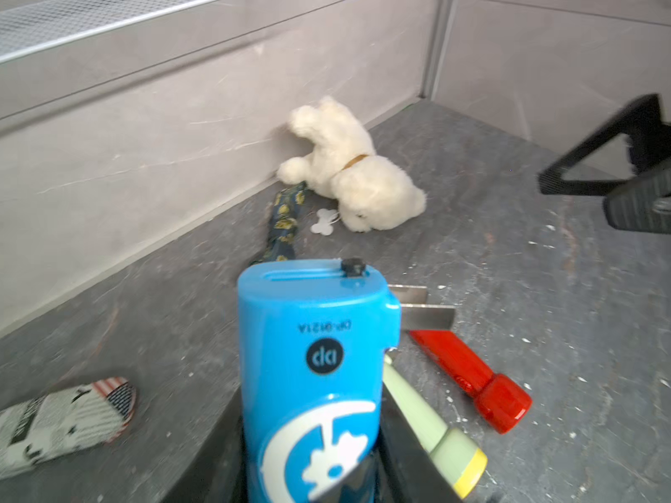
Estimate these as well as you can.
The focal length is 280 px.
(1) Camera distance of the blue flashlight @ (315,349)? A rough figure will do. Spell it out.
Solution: Sixty-three millimetres.
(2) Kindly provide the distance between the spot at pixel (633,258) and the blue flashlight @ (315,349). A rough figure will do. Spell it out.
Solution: Five hundred fifty-six millimetres.
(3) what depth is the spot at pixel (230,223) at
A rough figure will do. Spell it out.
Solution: Four hundred seventy-nine millimetres.
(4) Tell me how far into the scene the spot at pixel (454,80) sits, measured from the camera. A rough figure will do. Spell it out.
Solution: Seven hundred twenty-seven millimetres.
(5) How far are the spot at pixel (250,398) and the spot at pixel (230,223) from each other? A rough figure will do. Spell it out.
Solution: Four hundred fifty millimetres.
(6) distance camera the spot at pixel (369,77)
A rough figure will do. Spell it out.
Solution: Six hundred sixteen millimetres.
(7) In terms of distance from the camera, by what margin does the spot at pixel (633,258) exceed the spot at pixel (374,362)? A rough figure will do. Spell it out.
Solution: Three hundred sixty-one millimetres.
